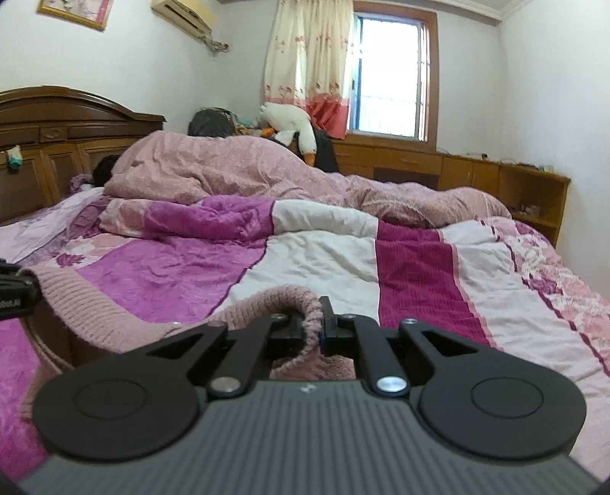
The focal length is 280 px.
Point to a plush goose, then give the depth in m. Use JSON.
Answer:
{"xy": [294, 126], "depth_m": 2.259}

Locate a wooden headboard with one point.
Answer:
(57, 126)

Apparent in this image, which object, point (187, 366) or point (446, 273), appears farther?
point (446, 273)

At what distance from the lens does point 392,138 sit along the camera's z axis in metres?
2.476

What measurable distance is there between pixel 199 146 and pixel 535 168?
2138mm

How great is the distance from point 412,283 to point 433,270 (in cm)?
6.2

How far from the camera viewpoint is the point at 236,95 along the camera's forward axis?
2.599 metres

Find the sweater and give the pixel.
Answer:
(114,316)

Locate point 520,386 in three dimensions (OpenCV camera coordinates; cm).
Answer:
(4.9, 3.5, 4.5)

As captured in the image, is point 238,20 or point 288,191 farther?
point 238,20

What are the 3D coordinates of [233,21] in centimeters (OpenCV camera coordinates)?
(-81.5, -231.7, 233.6)

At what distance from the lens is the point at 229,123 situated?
241.6 cm

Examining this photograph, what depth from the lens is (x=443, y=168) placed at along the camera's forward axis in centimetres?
215.8

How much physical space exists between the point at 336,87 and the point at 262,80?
788 mm

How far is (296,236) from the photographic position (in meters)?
0.715

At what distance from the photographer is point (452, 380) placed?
0.053 m

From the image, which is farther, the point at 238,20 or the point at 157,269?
the point at 238,20

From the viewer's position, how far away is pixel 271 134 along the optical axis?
2.341 m

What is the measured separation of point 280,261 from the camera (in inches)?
25.46

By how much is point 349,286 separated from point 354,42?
8.600ft
